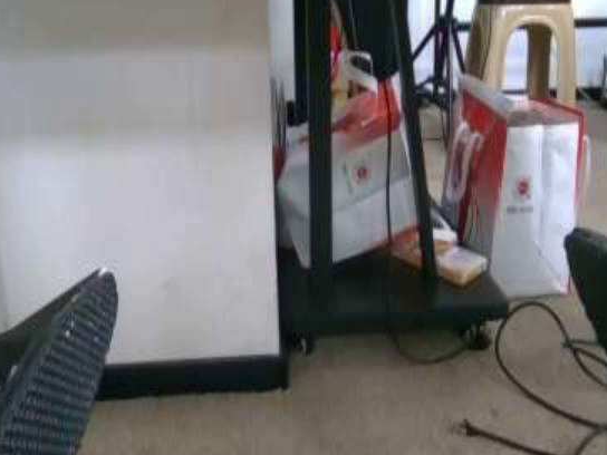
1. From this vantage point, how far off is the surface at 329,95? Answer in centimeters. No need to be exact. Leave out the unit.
93
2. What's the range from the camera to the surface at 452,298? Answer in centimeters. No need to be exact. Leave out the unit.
100
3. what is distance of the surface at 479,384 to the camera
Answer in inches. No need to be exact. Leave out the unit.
36
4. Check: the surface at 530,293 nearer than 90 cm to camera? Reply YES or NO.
NO
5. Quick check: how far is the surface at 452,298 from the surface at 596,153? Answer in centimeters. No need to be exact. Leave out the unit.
144
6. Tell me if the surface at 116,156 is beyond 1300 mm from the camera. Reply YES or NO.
NO
